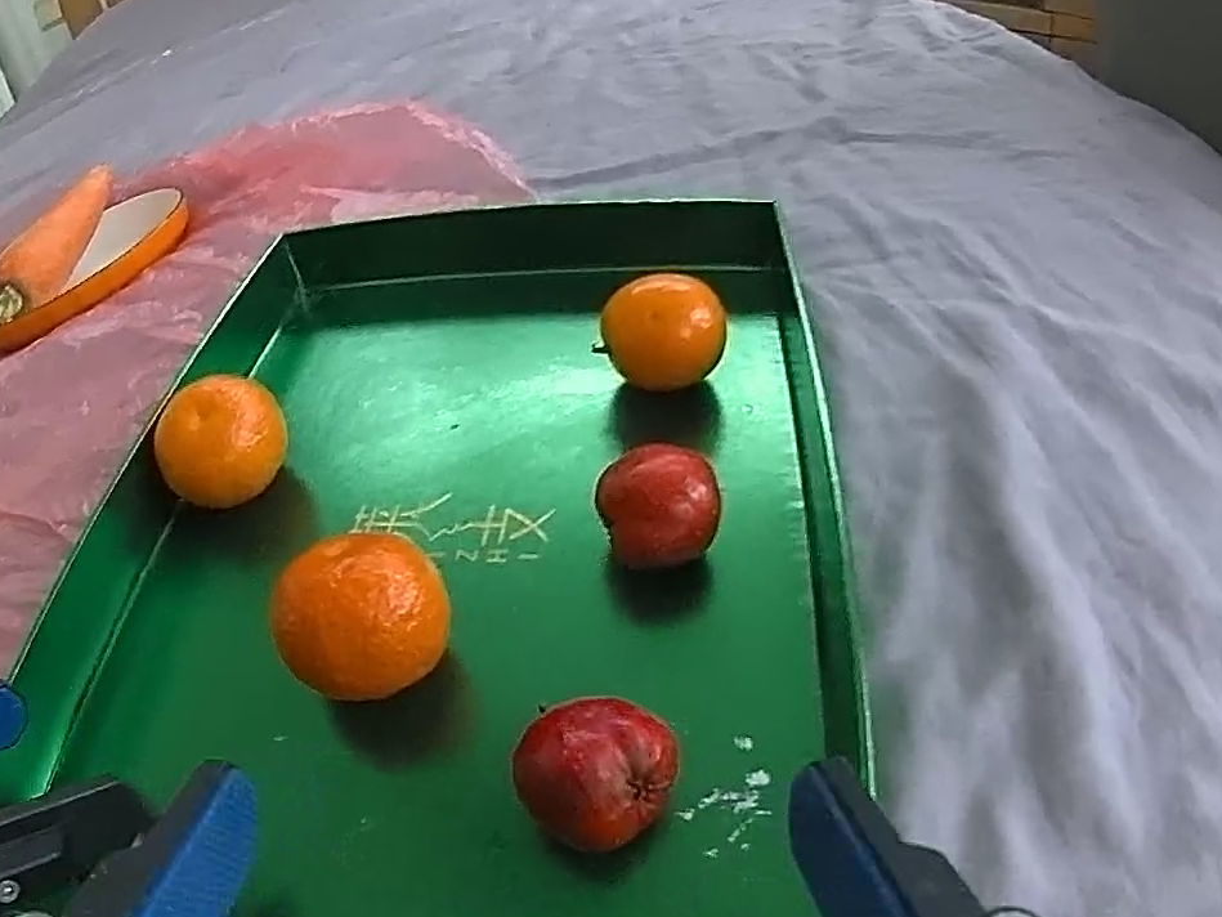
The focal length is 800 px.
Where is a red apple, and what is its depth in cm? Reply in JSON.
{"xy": [592, 768], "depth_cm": 15.4}
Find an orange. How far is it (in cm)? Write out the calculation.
Position in the image: (356, 616)
Endpoints: (276, 644), (444, 588)
Size in pixels = √((444 − 276)² + (644 − 588)²) = 177 px
Physical size ≈ 4.3 cm
Depth = focal length × physical size ÷ size in pixels = 800 × 4.3 ÷ 177 = 19.4 cm
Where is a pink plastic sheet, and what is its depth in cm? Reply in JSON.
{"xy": [5, 448], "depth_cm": 30.9}
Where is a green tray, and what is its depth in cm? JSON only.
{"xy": [406, 907], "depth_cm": 16.5}
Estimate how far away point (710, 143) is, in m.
0.39
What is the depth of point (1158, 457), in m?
0.19
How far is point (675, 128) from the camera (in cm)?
41.5
